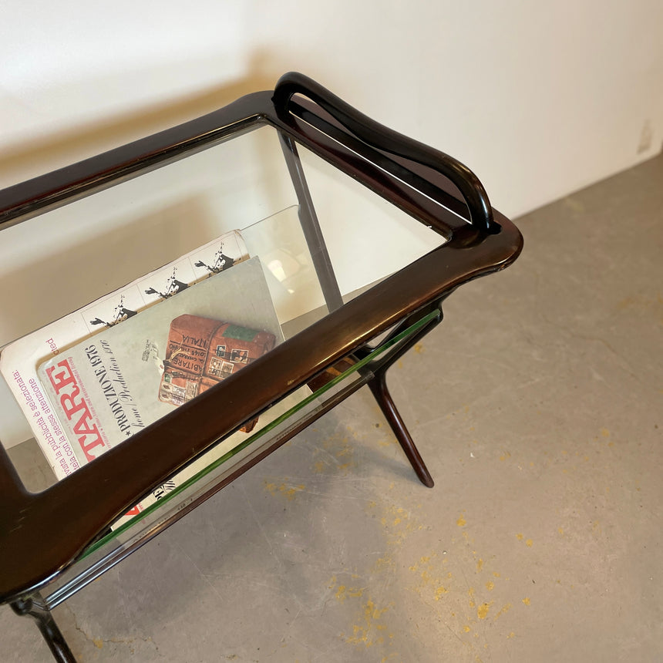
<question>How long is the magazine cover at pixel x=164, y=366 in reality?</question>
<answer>29.0 cm</answer>
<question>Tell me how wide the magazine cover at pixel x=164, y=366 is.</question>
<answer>19.4 cm</answer>
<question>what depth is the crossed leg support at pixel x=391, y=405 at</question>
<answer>148.2 cm</answer>
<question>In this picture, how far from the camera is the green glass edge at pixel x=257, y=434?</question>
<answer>108.7 cm</answer>
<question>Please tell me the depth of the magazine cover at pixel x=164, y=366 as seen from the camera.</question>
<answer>113.9 cm</answer>
